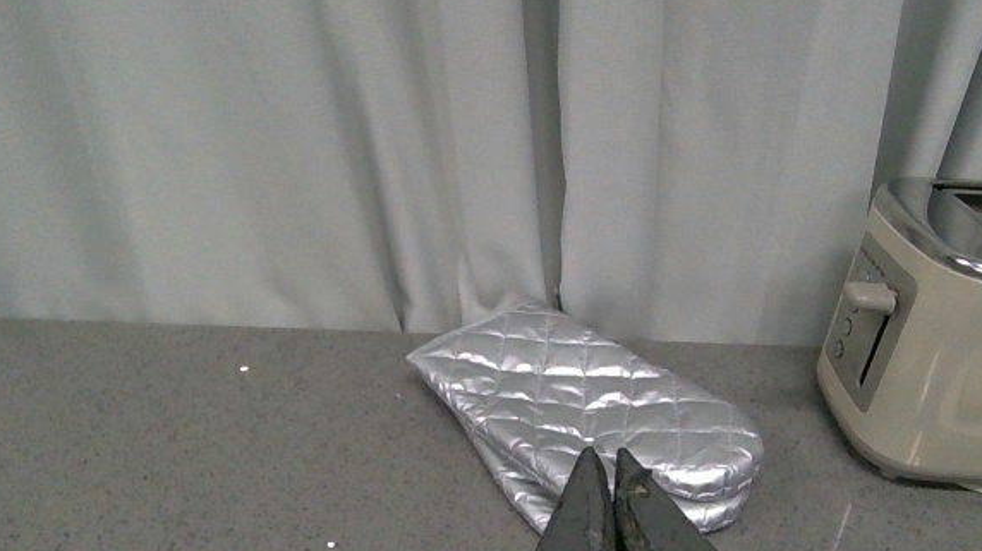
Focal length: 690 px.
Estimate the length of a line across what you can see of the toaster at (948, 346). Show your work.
Physical size: about 22.3 cm
Opposite edges: (948, 182), (948, 481)
Size in the image = 481 - 182 = 299 px
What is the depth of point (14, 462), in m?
0.499
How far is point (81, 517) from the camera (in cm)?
45.7
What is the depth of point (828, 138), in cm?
54.2
